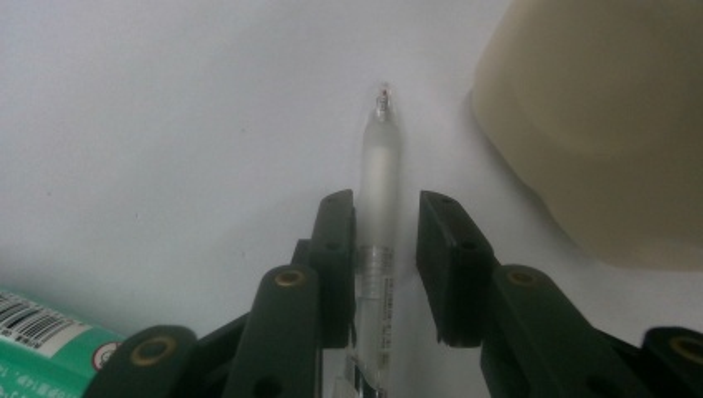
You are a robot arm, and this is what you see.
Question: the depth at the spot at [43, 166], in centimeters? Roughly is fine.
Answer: 11 cm

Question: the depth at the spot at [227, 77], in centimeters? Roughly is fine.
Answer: 12 cm

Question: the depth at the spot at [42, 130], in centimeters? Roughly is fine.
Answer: 12 cm

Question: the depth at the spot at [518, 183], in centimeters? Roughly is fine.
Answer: 12 cm

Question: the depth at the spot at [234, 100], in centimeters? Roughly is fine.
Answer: 12 cm

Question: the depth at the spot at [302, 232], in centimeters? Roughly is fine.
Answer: 11 cm

